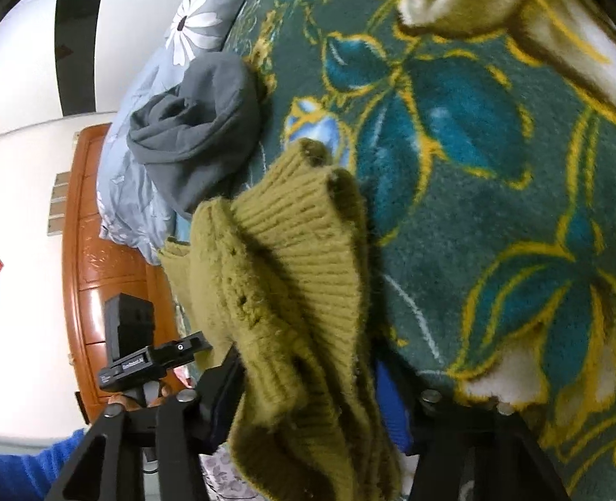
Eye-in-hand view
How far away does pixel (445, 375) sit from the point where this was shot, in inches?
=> ~3.1 in
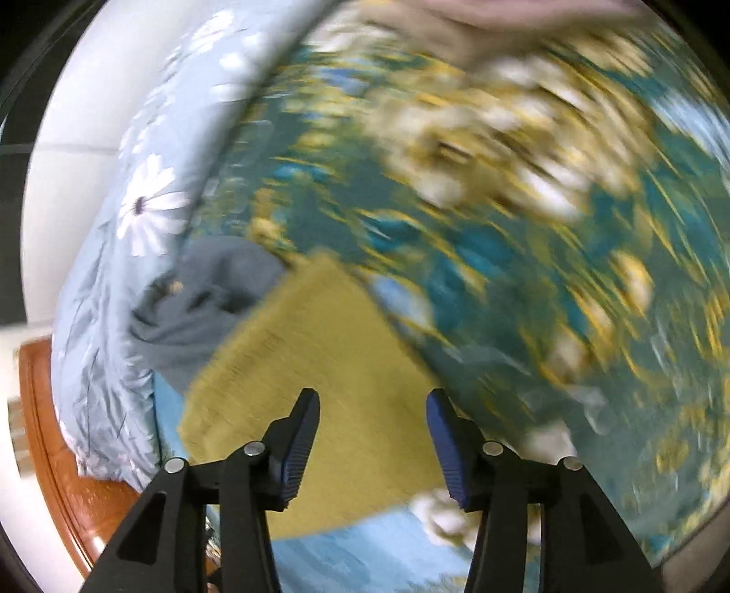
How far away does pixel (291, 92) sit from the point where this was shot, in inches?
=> ~9.2 in
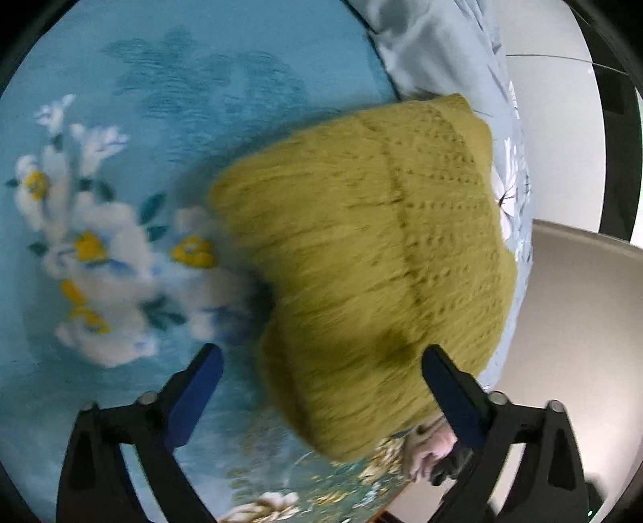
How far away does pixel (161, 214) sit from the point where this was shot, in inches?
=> ~4.4 in
